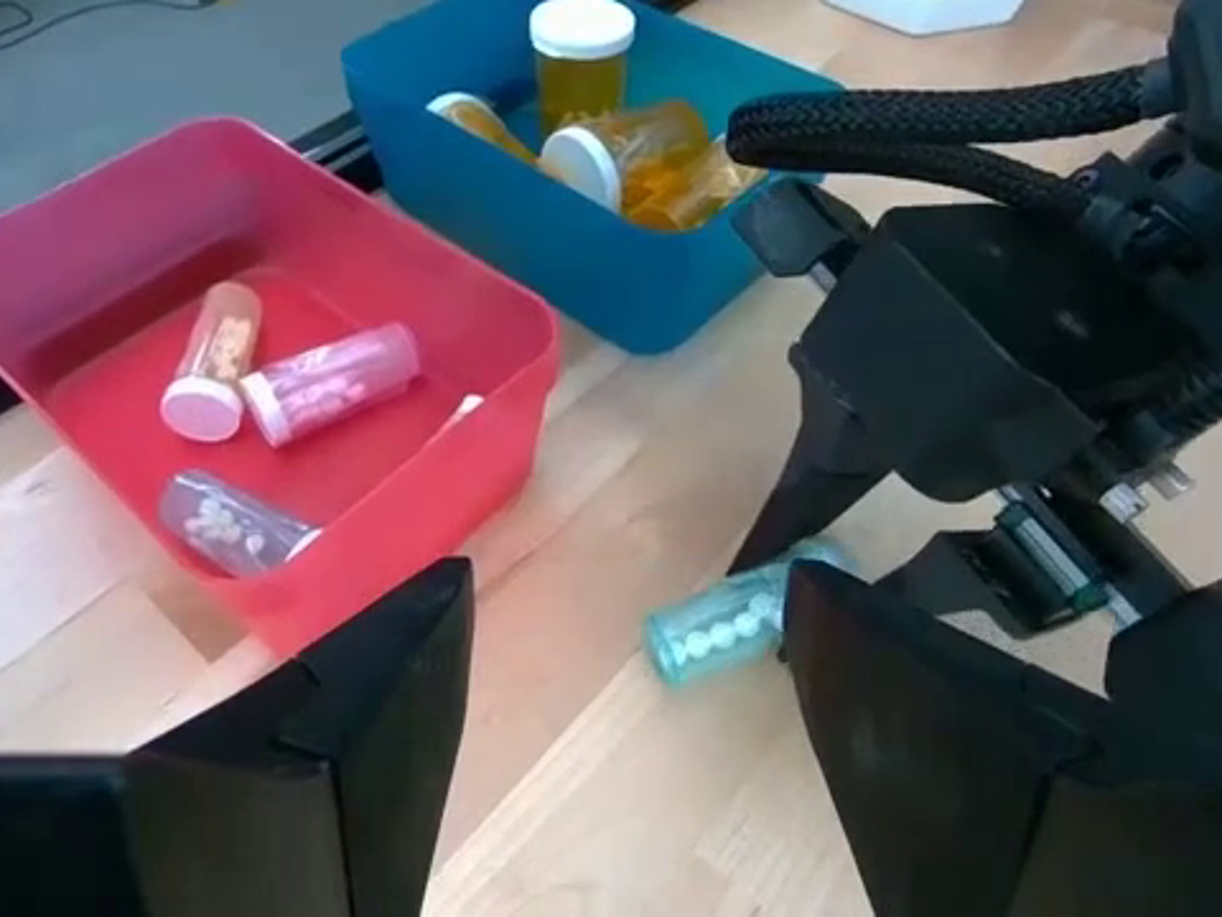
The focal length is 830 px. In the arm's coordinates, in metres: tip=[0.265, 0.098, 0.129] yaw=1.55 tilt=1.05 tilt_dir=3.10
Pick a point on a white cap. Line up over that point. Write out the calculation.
White cap: at (584, 39)
Spot straight below the gripper: (569, 883)
Error right in the picture ≈ 0.005 m
Error up in the picture ≈ 0.314 m
Picture right, in the arm's axes = (cos(yaw), sin(yaw)) = (cos(1.55), sin(1.55)) = (0.021, 1.000)
Picture up, in the arm's axes = (-sin(yaw), cos(yaw)) = (-1.000, 0.021)
Move = error right × picture right + error up × picture up = 0.005 × (0.021, 1.000) + 0.314 × (-1.000, 0.021) = (-0.314, 0.012) m
New position = tip + move = (0.265, 0.098) + (-0.314, 0.012) = (-0.049, 0.110) m
Distance to move = √((-0.314)² + 0.012²) = 0.314 m
Already lined up (within 0.02 m)? 0.314 ≥ 0.02, so no
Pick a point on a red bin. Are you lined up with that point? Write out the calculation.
Red bin: at (11, 255)
Spot straight below the gripper: (569, 883)
Error right in the picture ≈ -0.192 m
Error up in the picture ≈ 0.177 m
Picture right, in the arm's axes = (cos(yaw), sin(yaw)) = (cos(1.55), sin(1.55)) = (0.021, 1.000)
Picture up, in the arm's axes = (-sin(yaw), cos(yaw)) = (-1.000, 0.021)
Move = error right × picture right + error up × picture up = -0.192 × (0.021, 1.000) + 0.177 × (-1.000, 0.021) = (-0.181, -0.188) m
New position = tip + move = (0.265, 0.098) + (-0.181, -0.188) = (0.084, -0.090) m
Distance to move = √((-0.181)² + (-0.188)²) = 0.261 m
Lined up (within 0.02 m)? 0.261 ≥ 0.02, so no
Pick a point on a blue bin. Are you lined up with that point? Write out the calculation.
Blue bin: at (408, 75)
Spot straight below the gripper: (569, 883)
Error right in the picture ≈ -0.073 m
Error up in the picture ≈ 0.314 m
Picture right, in the arm's axes = (cos(yaw), sin(yaw)) = (cos(1.55), sin(1.55)) = (0.021, 1.000)
Picture up, in the arm's axes = (-sin(yaw), cos(yaw)) = (-1.000, 0.021)
Move = error right × picture right + error up × picture up = -0.073 × (0.021, 1.000) + 0.314 × (-1.000, 0.021) = (-0.316, -0.066) m
New position = tip + move = (0.265, 0.098) + (-0.316, -0.066) = (-0.051, 0.032) m
Distance to move = √((-0.316)² + (-0.066)²) = 0.323 m
Lined up (within 0.02 m)? 0.323 ≥ 0.02, so no
